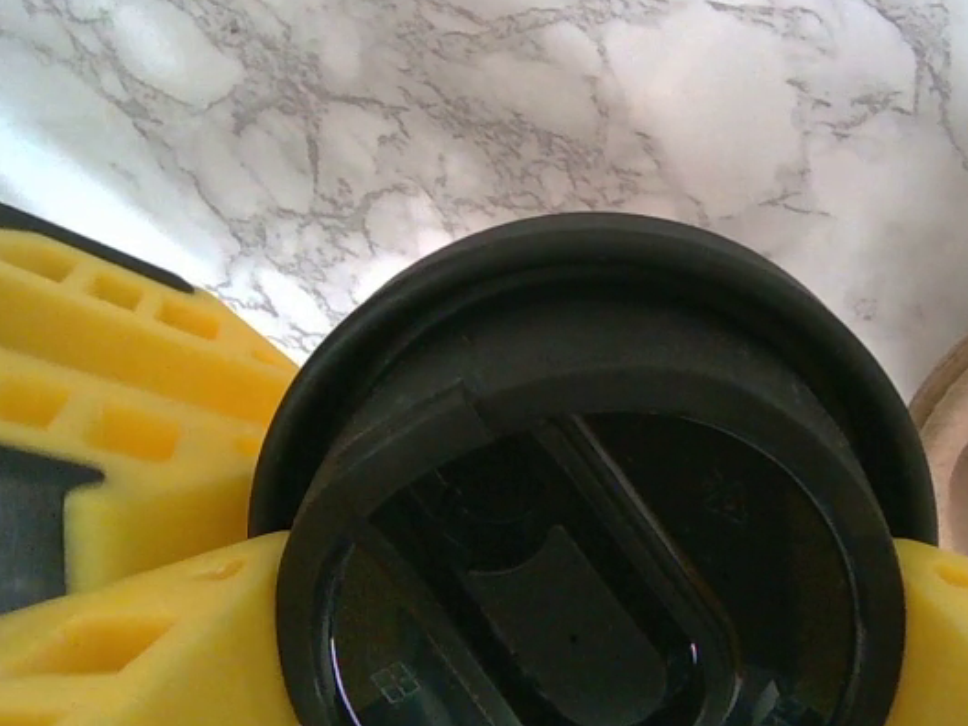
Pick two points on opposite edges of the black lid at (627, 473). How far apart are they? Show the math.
True size ≈ 8.4 cm
Endpoints: (259, 473), (924, 473)
Apparent size = 924 - 259 = 665 px
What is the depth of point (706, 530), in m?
0.081
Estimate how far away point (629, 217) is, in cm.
8.5
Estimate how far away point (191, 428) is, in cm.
9.9
